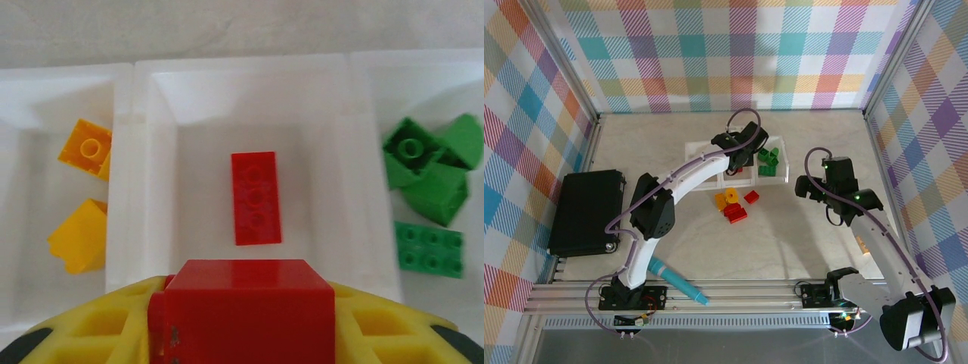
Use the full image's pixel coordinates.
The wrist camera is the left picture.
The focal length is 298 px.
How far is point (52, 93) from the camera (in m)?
0.183
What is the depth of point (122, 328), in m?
0.065
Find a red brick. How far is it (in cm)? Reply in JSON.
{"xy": [249, 304], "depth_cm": 6.4}
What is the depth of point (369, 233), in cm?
14.6
